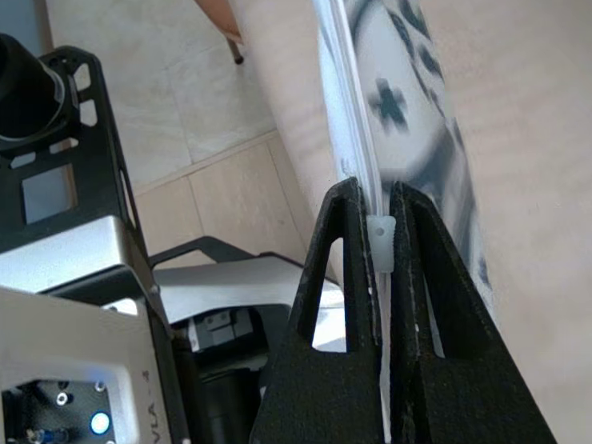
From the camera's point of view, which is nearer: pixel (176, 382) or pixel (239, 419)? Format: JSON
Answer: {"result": "pixel (176, 382)"}
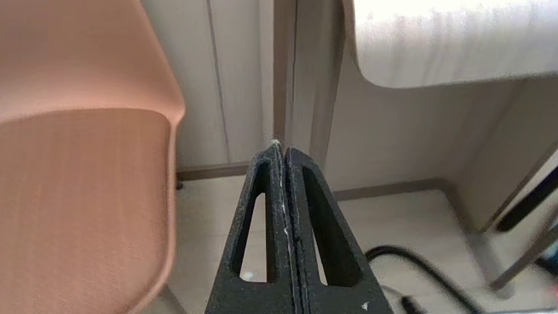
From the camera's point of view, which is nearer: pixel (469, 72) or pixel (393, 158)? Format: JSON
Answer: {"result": "pixel (469, 72)"}
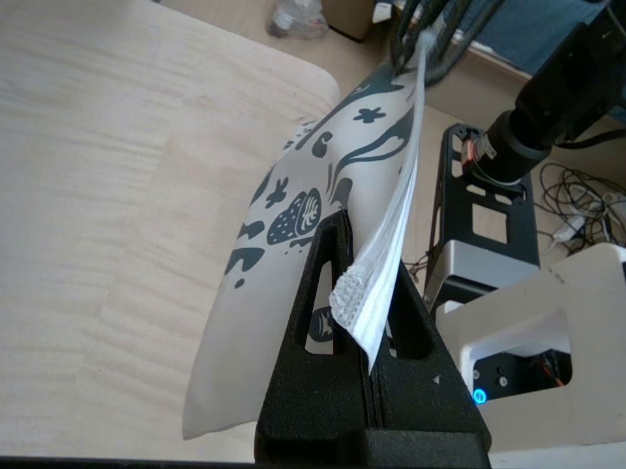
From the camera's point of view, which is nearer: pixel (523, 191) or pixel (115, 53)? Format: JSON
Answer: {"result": "pixel (115, 53)"}
